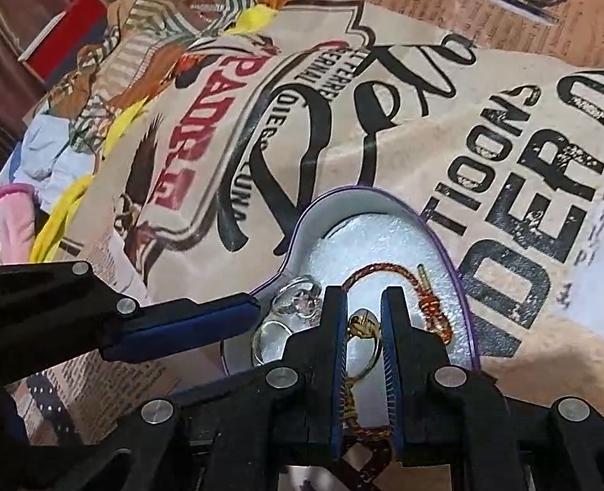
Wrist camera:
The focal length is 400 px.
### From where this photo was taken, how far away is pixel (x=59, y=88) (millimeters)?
The camera is separated from pixel (x=59, y=88) by 708 mm.

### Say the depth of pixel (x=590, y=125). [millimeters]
Seen from the camera, pixel (x=590, y=125) lies at a depth of 154 mm.

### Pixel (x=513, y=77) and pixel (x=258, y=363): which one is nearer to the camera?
Depth-wise, of pixel (x=513, y=77) and pixel (x=258, y=363), the nearer is pixel (x=258, y=363).

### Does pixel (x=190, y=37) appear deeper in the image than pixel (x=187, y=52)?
Yes

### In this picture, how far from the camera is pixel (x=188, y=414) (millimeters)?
Pixel (x=188, y=414) has a depth from the camera of 79 mm.

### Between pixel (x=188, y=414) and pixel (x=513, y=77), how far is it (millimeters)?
The Euclidean distance from pixel (x=513, y=77) to pixel (x=188, y=414) measures 262 mm.

